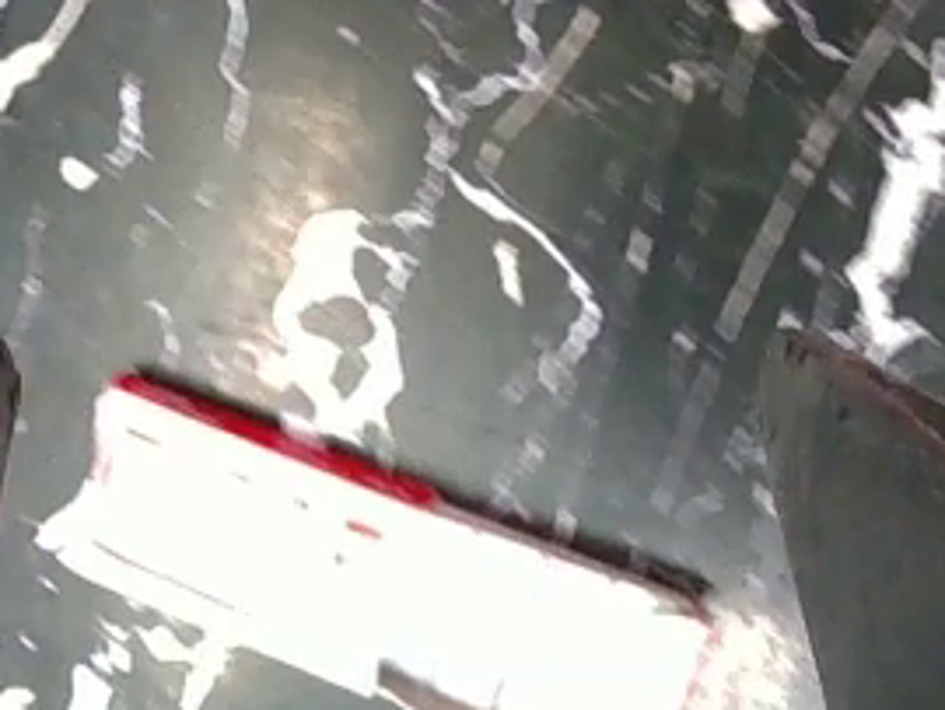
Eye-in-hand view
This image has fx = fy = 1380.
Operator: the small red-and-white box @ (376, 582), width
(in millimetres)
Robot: about 43 millimetres
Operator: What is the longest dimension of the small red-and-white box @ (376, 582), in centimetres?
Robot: about 12.2 centimetres
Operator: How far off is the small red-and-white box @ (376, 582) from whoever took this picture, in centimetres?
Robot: about 25.8 centimetres
